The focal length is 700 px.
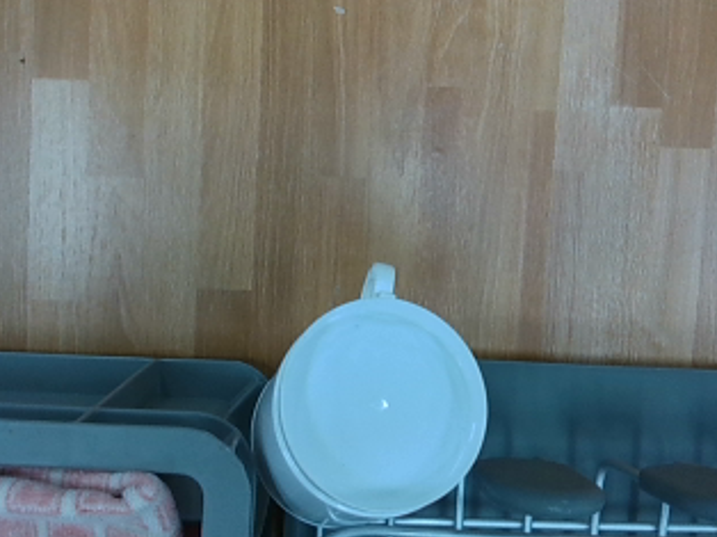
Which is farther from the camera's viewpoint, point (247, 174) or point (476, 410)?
point (247, 174)

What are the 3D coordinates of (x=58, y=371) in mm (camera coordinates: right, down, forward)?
(-140, 48, 331)

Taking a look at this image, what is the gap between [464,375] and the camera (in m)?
0.22

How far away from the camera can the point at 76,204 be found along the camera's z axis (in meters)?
0.34

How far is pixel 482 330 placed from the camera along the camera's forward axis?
35.2cm

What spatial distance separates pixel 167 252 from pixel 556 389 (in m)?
0.20

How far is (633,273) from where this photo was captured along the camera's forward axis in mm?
353

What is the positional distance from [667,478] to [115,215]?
0.27 meters

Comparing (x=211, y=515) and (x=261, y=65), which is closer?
(x=211, y=515)

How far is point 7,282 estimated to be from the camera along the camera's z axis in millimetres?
343

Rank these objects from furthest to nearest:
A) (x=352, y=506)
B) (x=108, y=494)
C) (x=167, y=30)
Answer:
(x=167, y=30), (x=108, y=494), (x=352, y=506)

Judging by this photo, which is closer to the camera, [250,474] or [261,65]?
[250,474]

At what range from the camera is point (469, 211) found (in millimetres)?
348

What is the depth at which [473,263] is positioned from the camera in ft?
1.15

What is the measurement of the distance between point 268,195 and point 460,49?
0.388 ft

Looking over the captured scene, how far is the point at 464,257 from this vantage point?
1.146ft

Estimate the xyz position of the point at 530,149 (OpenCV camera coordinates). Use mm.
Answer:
(86, -59, 346)

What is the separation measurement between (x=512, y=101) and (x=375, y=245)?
9.8cm

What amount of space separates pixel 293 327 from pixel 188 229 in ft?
0.23

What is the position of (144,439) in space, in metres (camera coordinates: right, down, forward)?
(-0.070, 0.056, 0.231)

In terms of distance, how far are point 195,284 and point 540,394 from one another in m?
0.18

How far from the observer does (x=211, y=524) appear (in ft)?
0.77

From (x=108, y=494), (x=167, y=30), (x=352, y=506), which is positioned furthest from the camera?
(x=167, y=30)
